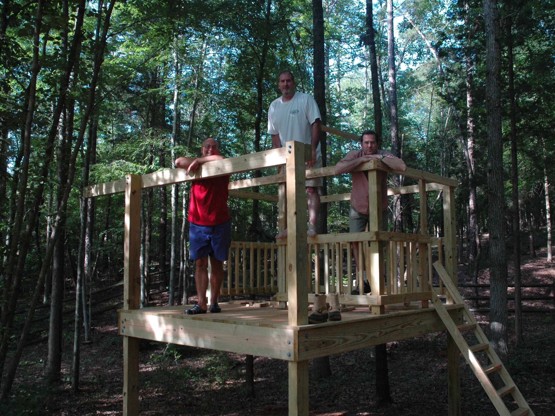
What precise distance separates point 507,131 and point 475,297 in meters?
5.57

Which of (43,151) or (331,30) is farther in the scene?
(331,30)

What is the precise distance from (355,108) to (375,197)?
32156 mm

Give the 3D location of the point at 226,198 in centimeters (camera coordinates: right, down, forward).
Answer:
(-51, -9, 436)

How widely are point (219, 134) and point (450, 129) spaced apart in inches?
444

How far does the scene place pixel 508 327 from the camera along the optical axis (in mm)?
12367

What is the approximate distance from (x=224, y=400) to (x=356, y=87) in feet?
99.2

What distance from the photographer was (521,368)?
881 centimetres

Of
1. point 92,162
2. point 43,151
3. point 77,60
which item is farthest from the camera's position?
point 92,162

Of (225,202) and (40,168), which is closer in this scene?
(225,202)

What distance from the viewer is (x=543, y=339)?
35.5ft

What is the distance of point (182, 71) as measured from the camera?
14450 mm

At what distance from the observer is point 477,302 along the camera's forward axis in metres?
14.3

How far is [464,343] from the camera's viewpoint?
4.48 metres

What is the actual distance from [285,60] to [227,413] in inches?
416

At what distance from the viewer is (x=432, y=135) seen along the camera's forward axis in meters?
22.4

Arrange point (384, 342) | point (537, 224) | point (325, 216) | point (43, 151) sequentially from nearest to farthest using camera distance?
1. point (384, 342)
2. point (43, 151)
3. point (325, 216)
4. point (537, 224)

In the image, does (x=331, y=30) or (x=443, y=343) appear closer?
(x=443, y=343)

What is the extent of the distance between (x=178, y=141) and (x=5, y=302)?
11.0m

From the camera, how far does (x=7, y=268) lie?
460 centimetres

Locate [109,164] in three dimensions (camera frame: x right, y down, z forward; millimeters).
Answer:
(-5724, -1482, 14988)

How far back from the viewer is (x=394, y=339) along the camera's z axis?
4105mm

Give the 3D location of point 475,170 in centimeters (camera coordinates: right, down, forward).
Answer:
(722, -137, 1612)
